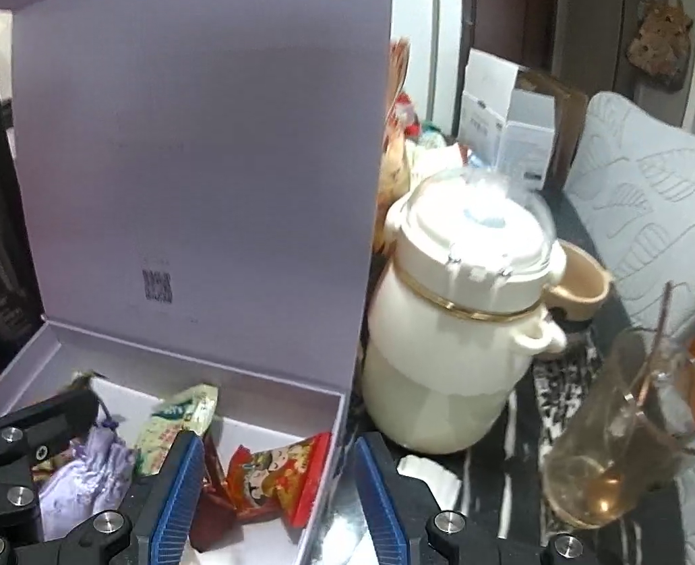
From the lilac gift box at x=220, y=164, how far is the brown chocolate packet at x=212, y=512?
17.2 centimeters

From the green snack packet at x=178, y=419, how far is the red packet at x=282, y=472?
7.5 centimeters

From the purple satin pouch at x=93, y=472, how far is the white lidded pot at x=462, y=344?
18.6 centimeters

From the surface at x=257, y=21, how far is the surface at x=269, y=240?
10.0 centimeters

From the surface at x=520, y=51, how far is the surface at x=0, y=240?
383.6 centimeters

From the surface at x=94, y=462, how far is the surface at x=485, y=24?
384.4 centimeters

